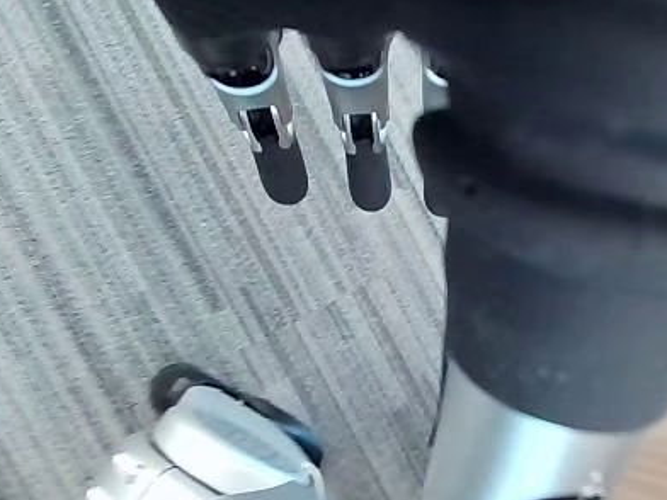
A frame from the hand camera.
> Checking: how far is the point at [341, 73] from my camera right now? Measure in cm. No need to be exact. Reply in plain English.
The z-distance from the camera to the point at [341, 73] is 15 cm.
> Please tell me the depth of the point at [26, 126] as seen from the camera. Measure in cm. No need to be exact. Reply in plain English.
The depth of the point at [26, 126] is 57 cm.
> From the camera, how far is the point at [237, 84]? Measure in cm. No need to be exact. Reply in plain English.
In camera coordinates, the point at [237, 84] has a depth of 13 cm.
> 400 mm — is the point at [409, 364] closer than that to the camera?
no
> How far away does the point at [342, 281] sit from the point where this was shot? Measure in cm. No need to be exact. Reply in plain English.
Along the camera's viewing axis, the point at [342, 281] is 63 cm out.
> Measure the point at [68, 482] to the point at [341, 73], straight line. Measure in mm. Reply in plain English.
The actual distance between the point at [68, 482] and the point at [341, 73] is close to 504 mm.
